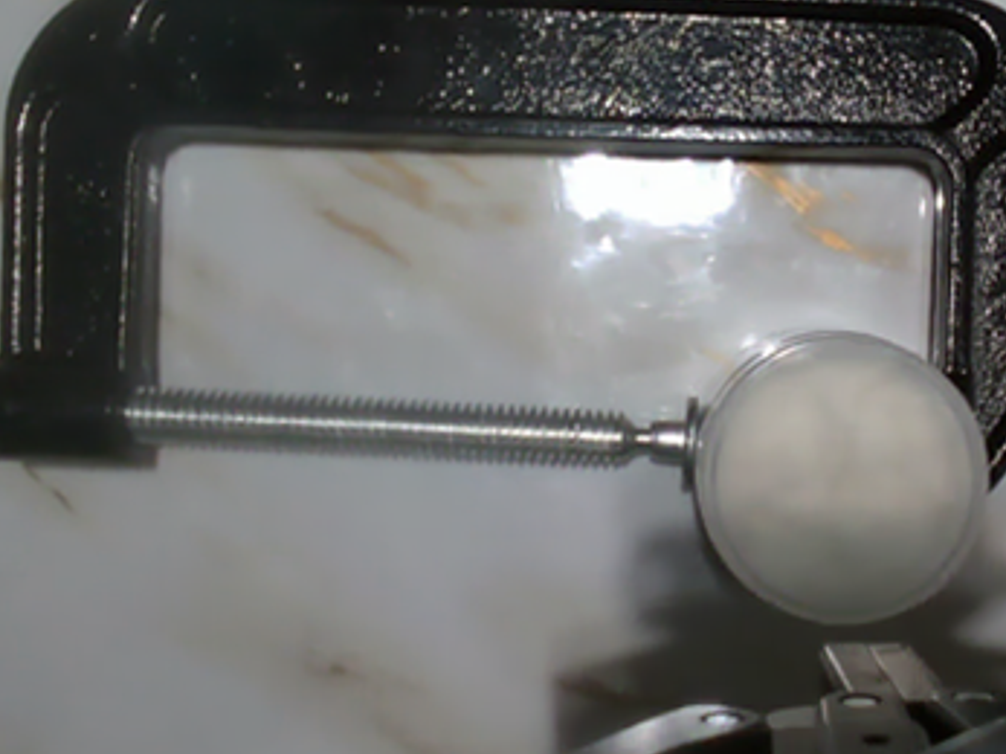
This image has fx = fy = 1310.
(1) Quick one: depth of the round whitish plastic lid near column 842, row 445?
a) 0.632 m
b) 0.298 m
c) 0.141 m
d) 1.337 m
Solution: b
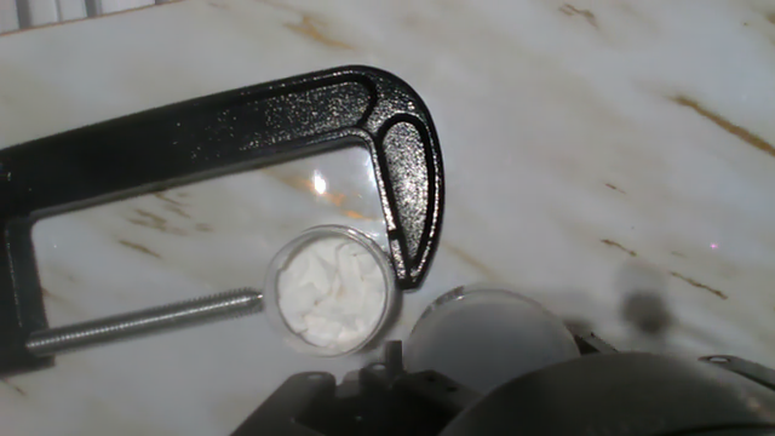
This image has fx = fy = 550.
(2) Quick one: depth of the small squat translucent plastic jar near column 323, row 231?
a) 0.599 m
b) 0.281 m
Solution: b
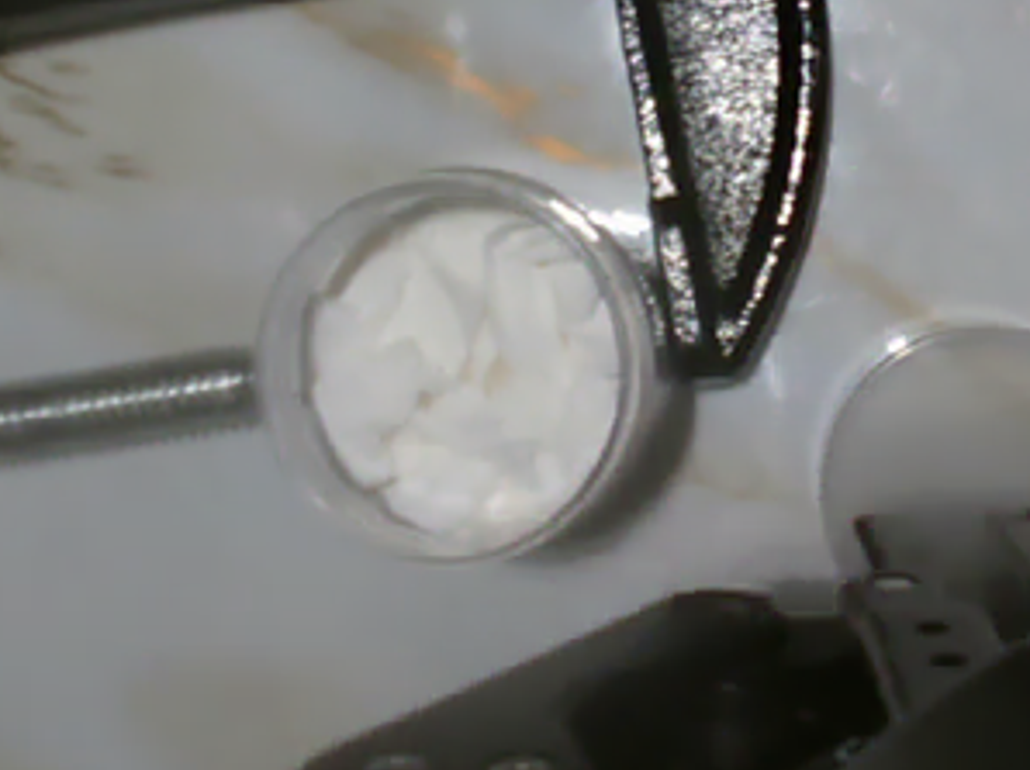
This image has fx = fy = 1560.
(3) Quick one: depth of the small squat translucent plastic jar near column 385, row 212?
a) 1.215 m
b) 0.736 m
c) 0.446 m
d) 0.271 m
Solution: d
